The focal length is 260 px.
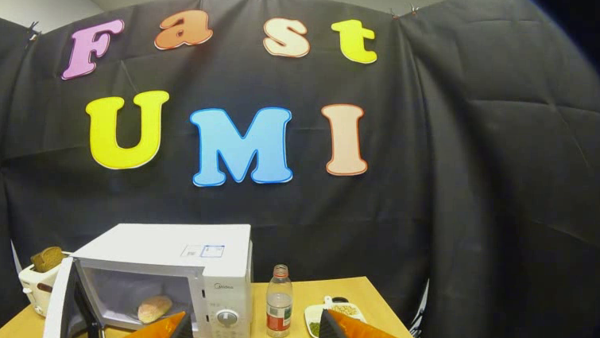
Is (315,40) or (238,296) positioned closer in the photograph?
(238,296)

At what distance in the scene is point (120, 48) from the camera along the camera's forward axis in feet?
2.349

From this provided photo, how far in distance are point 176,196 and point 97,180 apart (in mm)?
324

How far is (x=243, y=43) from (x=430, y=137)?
0.804 m

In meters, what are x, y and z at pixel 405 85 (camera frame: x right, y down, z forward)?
(0.464, -0.419, 0.982)

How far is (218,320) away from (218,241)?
205 millimetres

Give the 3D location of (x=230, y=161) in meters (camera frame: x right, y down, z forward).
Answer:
(-0.232, -0.031, 0.839)

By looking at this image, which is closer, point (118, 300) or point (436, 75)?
point (118, 300)

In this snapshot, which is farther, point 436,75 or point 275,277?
point 436,75

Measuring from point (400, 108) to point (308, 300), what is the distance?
882 millimetres

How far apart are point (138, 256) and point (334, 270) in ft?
2.423

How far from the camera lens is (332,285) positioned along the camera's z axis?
0.729 meters

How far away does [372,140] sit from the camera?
964 millimetres

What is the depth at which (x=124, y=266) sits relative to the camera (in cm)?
37.0

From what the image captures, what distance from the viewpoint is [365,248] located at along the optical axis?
94.9 cm

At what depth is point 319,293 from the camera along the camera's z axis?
2.234 ft

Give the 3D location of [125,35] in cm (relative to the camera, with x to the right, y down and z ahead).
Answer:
(-64.0, -66.8, 71.9)

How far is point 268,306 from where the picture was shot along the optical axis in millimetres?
475

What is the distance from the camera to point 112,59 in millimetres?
709

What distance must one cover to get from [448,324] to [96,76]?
5.531 feet

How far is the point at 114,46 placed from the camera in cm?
70.7
